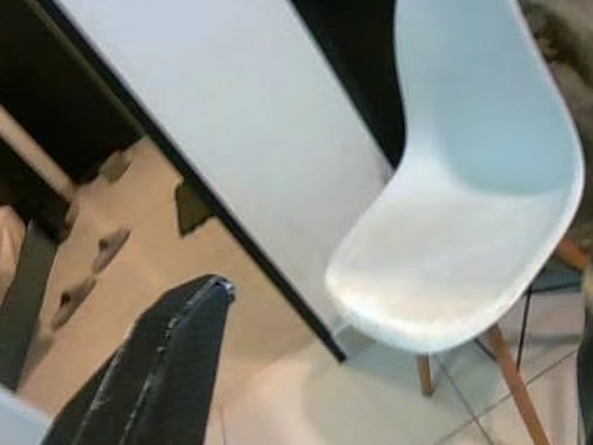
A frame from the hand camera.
camera-to-spot at (592, 81) distance: 103 centimeters
further back: the spot at (542, 256) or the spot at (117, 49): The spot at (117, 49)
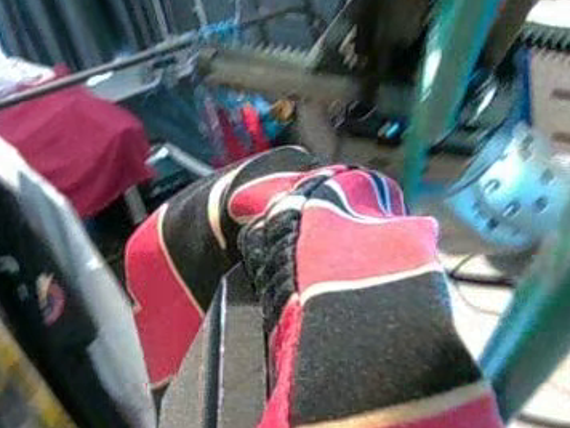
camera-to-spot at (42, 209) distance: 97 centimeters
further back: the spot at (341, 382) or the spot at (72, 234): The spot at (72, 234)
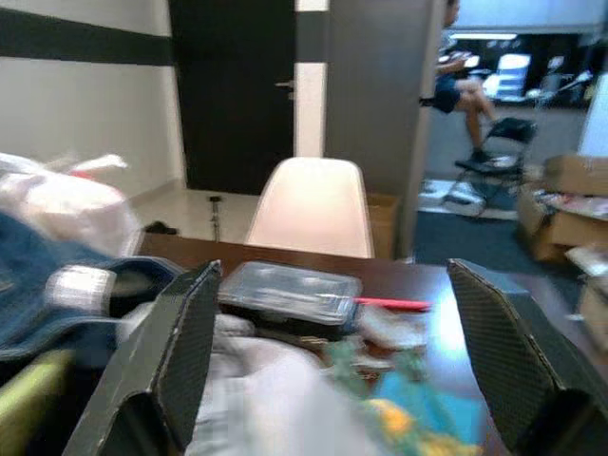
camera-to-spot at (95, 424) distance: 6 centimeters
further back: the spot at (115, 375) or the white chair seen at (313, 203): The white chair seen at (313, 203)
